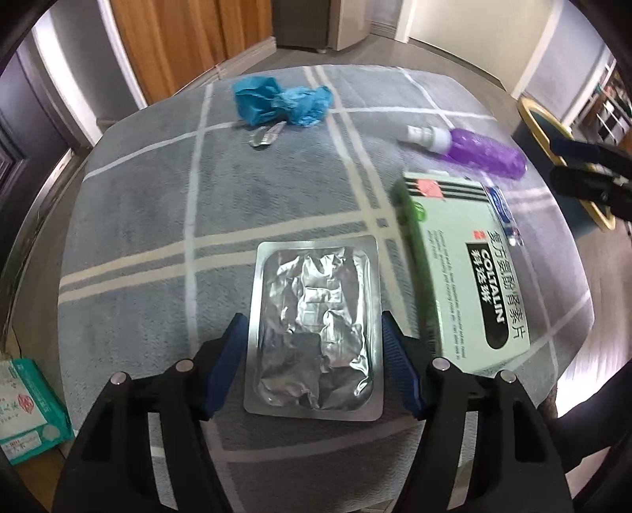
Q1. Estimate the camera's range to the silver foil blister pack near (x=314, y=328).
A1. Approximately 4.2 in.

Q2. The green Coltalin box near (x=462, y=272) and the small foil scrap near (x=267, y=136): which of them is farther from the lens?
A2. The small foil scrap.

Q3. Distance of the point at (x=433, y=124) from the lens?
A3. Approximately 7.6 in.

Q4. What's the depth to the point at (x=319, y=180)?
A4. Approximately 6.2 in.

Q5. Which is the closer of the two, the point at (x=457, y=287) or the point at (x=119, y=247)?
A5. The point at (x=457, y=287).

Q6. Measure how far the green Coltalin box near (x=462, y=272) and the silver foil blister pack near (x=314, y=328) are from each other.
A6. Approximately 3.3 in.

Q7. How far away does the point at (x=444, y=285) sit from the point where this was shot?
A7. Approximately 4.3 in.

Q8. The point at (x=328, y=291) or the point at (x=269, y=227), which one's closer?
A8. The point at (x=328, y=291).

